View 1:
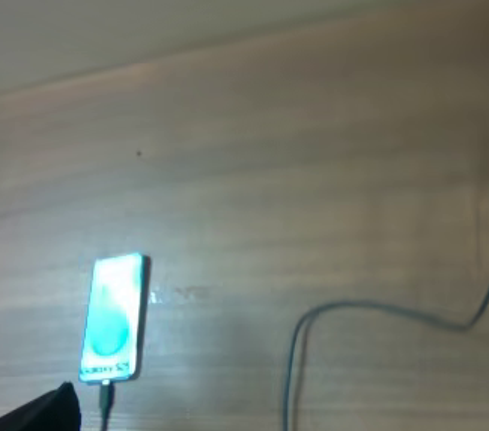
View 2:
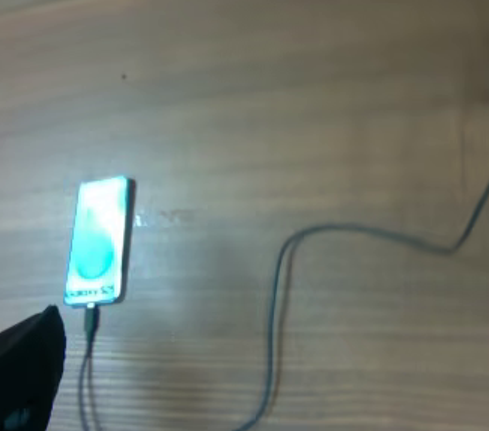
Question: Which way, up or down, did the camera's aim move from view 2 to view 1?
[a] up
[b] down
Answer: a

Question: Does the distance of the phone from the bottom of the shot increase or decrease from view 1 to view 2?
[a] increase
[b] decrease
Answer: a

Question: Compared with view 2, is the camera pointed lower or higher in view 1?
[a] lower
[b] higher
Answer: b

